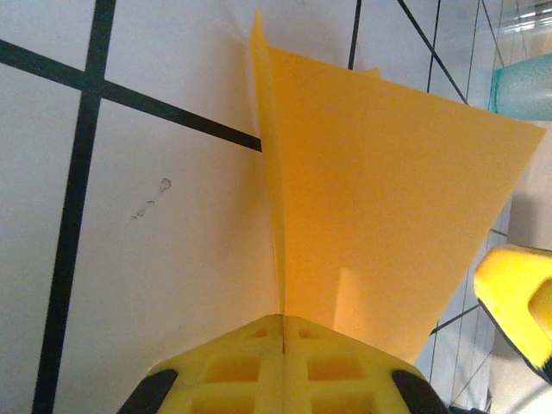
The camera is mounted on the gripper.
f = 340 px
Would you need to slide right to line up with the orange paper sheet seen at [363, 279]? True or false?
true
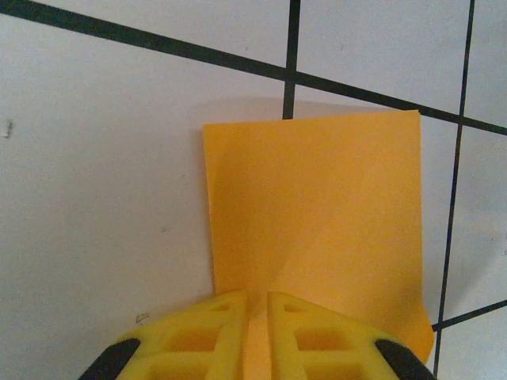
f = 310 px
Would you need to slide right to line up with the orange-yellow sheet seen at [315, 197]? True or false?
true
